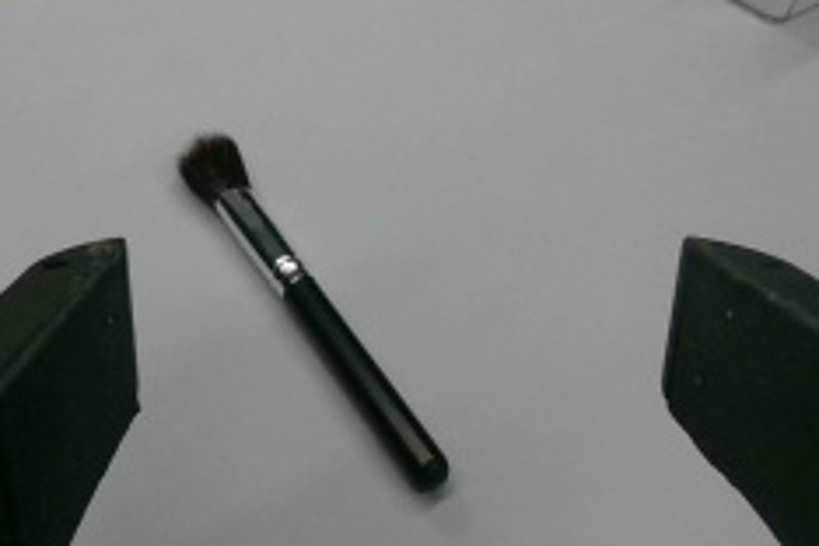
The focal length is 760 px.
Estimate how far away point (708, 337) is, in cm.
9.4
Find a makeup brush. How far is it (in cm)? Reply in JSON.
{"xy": [211, 166], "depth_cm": 27.3}
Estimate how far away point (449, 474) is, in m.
0.20
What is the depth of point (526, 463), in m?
0.20
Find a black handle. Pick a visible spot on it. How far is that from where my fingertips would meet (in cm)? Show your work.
Where the fingertips would meet: pixel (411, 274), depth ≈ 11.2 cm
Black handle: pixel (418, 453), depth ≈ 19.8 cm
Ahead = object depth - fingertip depth = 19.8 - 11.2 = 8.6 cm
Right of the fingertips ≈ 1.0 cm
Down from the fingertips ≈ 5.2 cm
Distance = √(ahead² + right² + down²) = √(8.6² + 1.0² + 5.2²) = 10.1 cm
